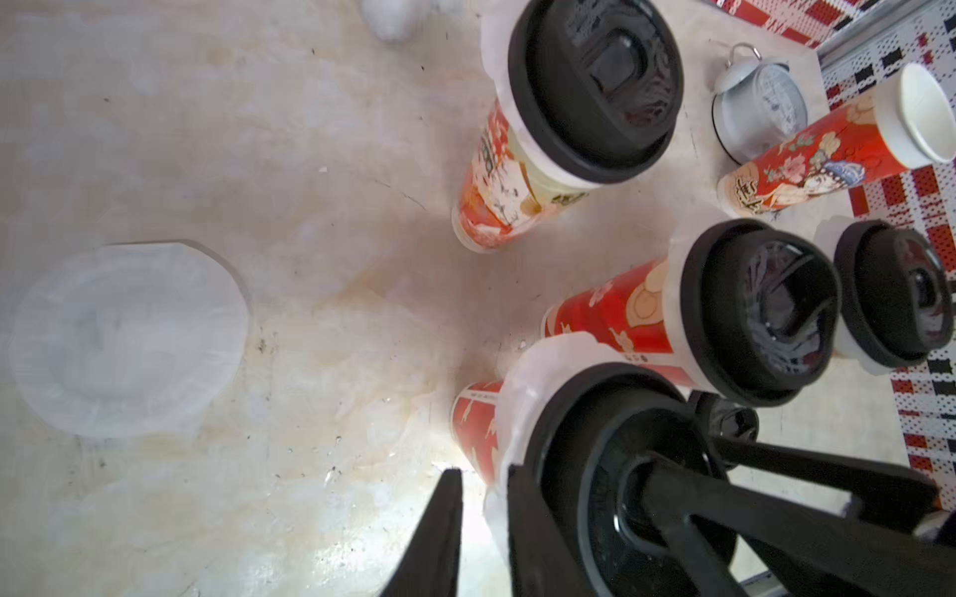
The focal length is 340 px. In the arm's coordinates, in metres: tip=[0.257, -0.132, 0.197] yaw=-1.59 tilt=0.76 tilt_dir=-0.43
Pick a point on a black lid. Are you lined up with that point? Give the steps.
Black lid: at (595, 71)
Spot straight below the gripper: (401, 413)
Error right in the image ≈ 0.051 m
Error up in the image ≈ 0.145 m
Image right, in the arm's axes = (cos(yaw), sin(yaw)) = (cos(-1.59), sin(-1.59)) = (-0.019, -1.000)
Image up, in the arm's axes = (-sin(yaw), cos(yaw)) = (1.000, -0.019)
Move = error right · image right + error up · image up = 0.051 · (-0.019, -1.000) + 0.145 · (1.000, -0.019) = (0.144, -0.054) m
New position = tip + move = (0.257, -0.132) + (0.144, -0.054) = (0.401, -0.186) m
Length of the move = √(0.144² + (-0.054)²) = 0.154 m
Lined up (within 0.02 m)? 0.154 ≥ 0.02, so no
